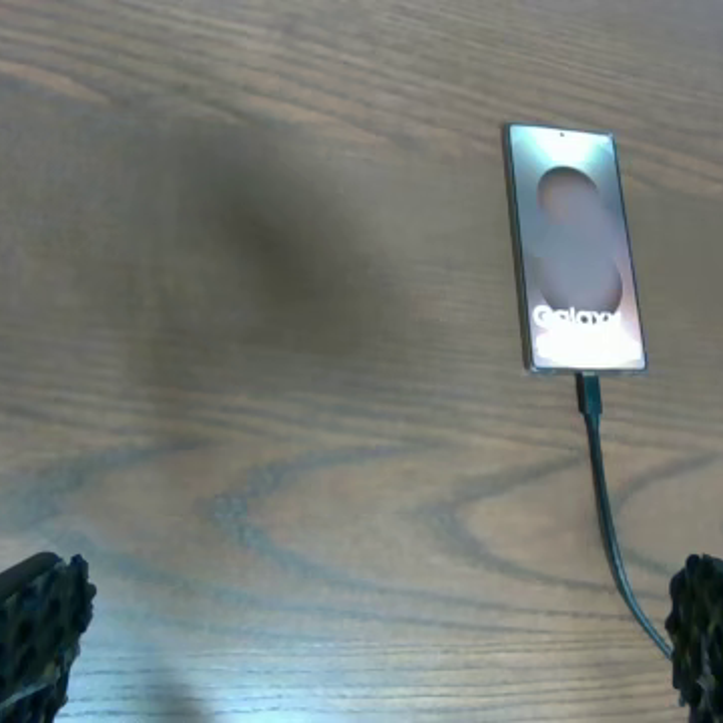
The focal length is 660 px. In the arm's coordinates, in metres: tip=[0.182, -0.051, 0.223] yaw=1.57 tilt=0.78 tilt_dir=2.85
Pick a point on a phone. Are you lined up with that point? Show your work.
Phone: at (573, 264)
Going straight down, the gripper lands at: (243, 565)
Error right in the image ≈ 0.188 m
Error up in the image ≈ 0.181 m
Image right, in the arm's axes = (cos(yaw), sin(yaw)) = (cos(1.57), sin(1.57)) = (0.001, 1.000)
Image up, in the arm's axes = (-sin(yaw), cos(yaw)) = (-1.000, 0.001)
Move = error right · image right + error up · image up = 0.188 · (0.001, 1.000) + 0.181 · (-1.000, 0.001) = (-0.181, 0.188) m
Target = tip + move = (0.182, -0.051) + (-0.181, 0.188) = (0.001, 0.137) m
Distance to move = √((-0.181)² + 0.188²) = 0.261 m
Lined up (within 0.02 m)? 0.261 ≥ 0.02, so no
